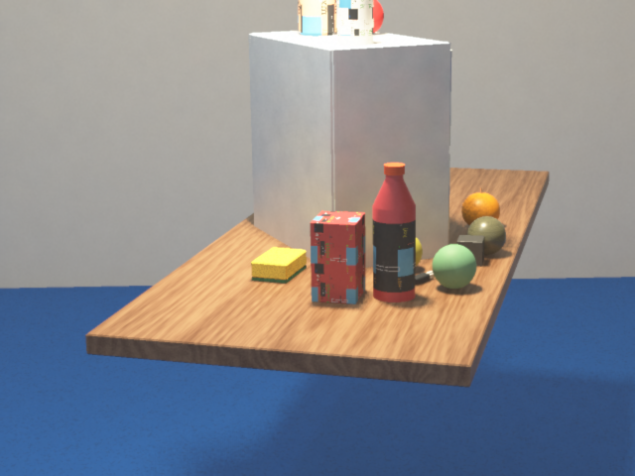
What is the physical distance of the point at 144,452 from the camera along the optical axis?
2.992 metres

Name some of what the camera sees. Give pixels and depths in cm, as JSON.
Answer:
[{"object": "box", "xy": [337, 257], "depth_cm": 168.2}, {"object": "sponge", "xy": [279, 265], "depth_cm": 179.3}]

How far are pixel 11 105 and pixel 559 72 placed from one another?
6.515 ft

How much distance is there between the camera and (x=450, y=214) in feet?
7.276

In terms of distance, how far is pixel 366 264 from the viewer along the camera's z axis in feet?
6.156

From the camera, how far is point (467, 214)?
6.851 feet

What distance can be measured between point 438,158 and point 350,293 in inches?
12.68

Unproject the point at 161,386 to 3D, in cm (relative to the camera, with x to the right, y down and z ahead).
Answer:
(-45.8, 43.5, 342.9)

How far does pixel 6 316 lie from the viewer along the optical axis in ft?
13.369

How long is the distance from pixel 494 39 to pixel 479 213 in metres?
2.252

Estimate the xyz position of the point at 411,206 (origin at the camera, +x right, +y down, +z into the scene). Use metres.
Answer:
(0.134, -0.045, 1.676)

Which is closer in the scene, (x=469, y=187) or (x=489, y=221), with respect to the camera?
(x=489, y=221)

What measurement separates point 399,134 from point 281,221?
298 millimetres

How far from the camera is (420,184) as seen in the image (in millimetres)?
1885

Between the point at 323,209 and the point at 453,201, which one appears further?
the point at 453,201

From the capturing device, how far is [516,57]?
13.828 ft

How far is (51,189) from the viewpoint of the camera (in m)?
4.314

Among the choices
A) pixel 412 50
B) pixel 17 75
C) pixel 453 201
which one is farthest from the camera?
pixel 17 75
